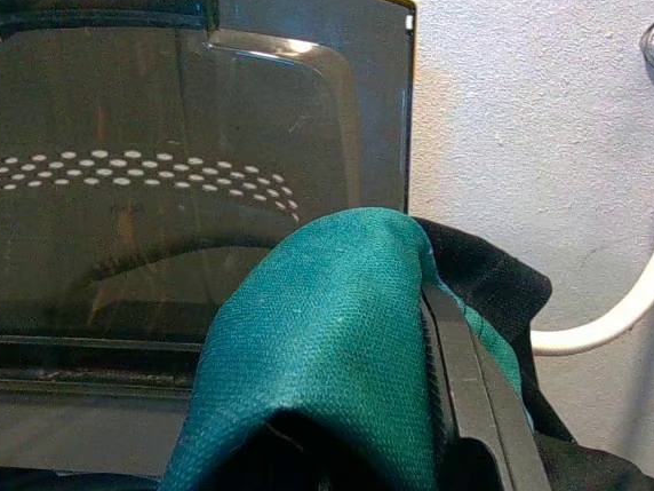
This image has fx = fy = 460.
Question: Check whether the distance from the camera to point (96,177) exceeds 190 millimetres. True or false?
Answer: true

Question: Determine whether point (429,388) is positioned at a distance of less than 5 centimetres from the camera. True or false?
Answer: false

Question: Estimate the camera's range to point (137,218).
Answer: 34.2 centimetres or so.

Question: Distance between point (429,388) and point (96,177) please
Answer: Straight line: 32.7 centimetres.

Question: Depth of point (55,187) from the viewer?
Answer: It's about 34.0 centimetres away.

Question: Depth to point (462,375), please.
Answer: It's roughly 7.4 centimetres from the lens.

